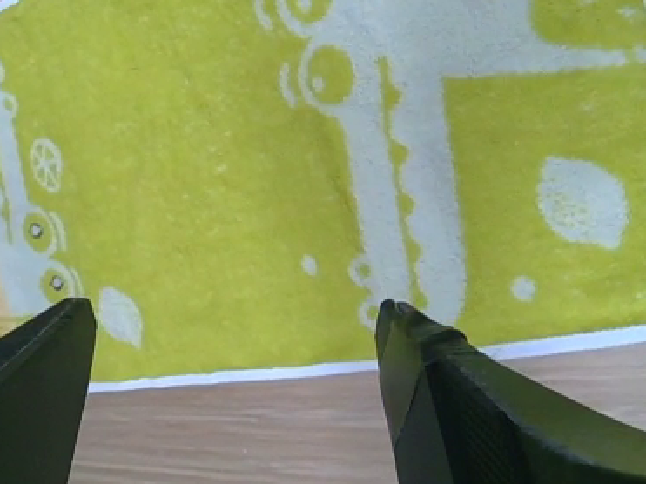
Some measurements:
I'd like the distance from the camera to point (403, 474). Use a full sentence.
Looking through the camera, point (403, 474) is about 0.131 m away.
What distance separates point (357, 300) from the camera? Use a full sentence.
Measured from the camera, point (357, 300) is 0.323 m away.
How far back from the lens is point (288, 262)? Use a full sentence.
The estimated depth of point (288, 262) from the camera is 0.334 m.
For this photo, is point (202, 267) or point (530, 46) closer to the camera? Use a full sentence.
Between point (202, 267) and point (530, 46), the one that comes first in depth is point (530, 46).
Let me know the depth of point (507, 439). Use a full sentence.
From the lens, point (507, 439) is about 0.080 m away.
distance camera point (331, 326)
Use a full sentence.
The distance between the lens and point (331, 326) is 0.331 m.
